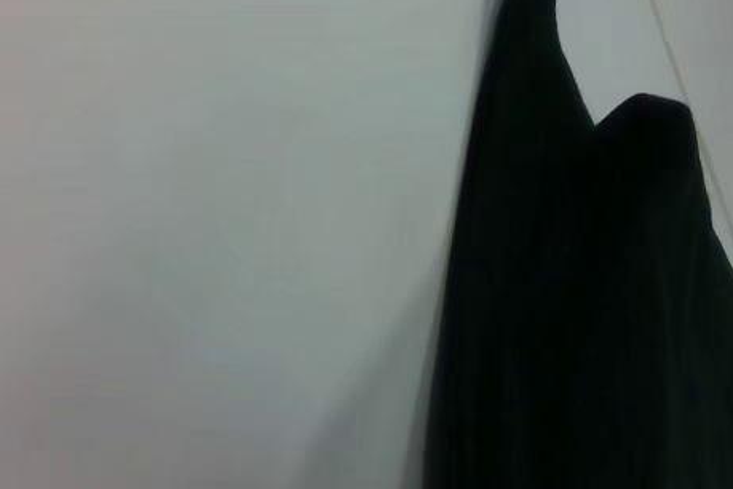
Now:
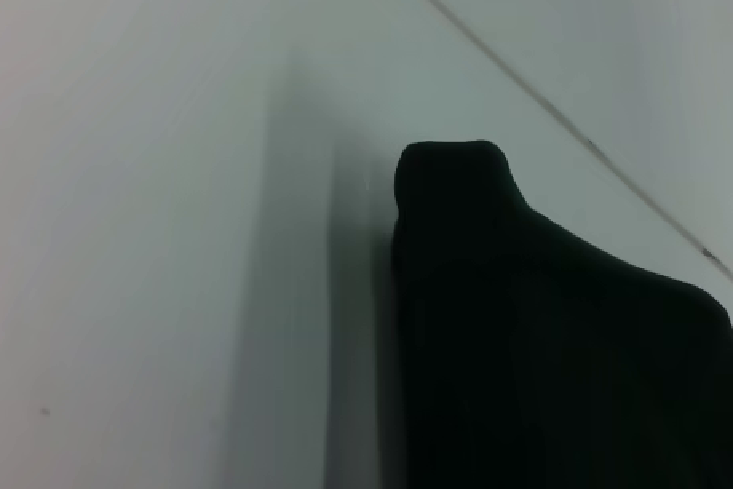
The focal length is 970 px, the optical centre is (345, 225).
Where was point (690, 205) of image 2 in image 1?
out of view
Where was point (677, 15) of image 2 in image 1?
out of view
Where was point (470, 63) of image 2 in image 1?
out of view
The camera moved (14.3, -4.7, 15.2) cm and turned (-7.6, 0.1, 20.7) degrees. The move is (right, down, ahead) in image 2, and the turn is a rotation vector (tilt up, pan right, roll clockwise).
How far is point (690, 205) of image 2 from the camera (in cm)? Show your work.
Same point in image 1: out of view, so can't triangulate
Depth ≈ 45.3 cm
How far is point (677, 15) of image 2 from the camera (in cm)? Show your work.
Same point in image 1: out of view, so can't triangulate
Depth ≈ 55.7 cm
